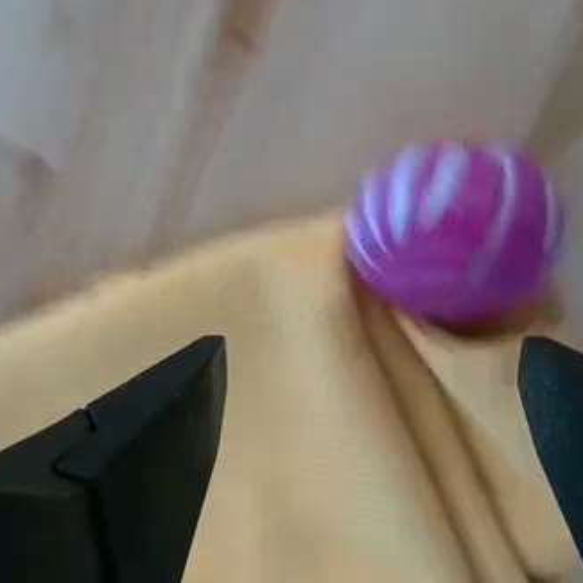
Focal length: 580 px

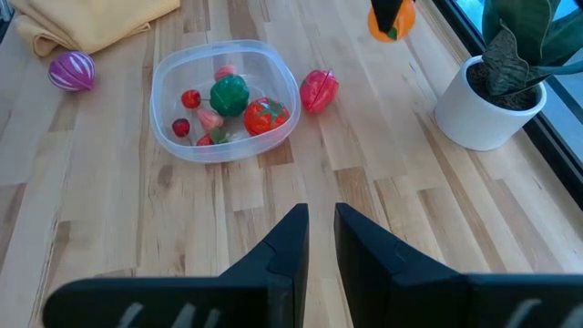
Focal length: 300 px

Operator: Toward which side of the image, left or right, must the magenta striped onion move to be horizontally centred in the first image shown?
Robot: left
